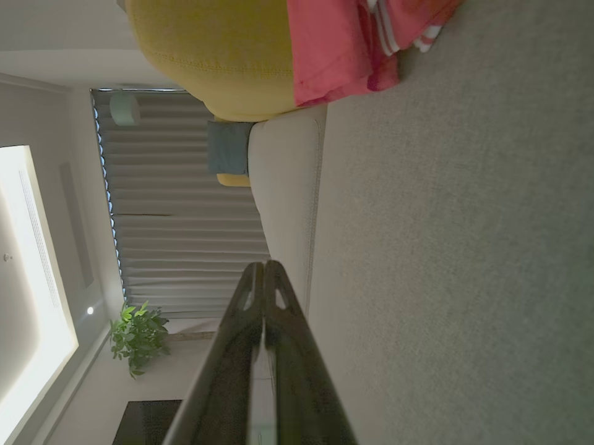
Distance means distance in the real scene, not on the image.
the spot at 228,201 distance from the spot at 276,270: 3863 mm.
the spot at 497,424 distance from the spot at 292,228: 602 mm.
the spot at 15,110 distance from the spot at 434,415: 3521 mm.
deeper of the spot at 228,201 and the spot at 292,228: The spot at 228,201.
